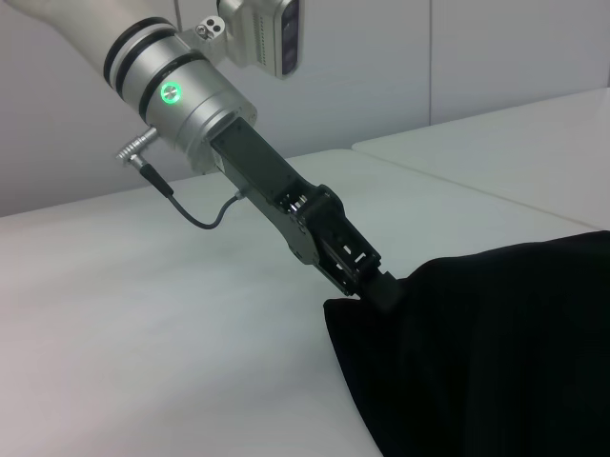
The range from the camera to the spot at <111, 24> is 14 inches.
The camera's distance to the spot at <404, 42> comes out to 37 inches.
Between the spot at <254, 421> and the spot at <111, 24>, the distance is 10 inches.
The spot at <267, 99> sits 34 inches from the camera.
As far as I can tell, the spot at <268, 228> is 23 inches from the camera.
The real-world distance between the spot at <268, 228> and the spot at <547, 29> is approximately 29 inches.
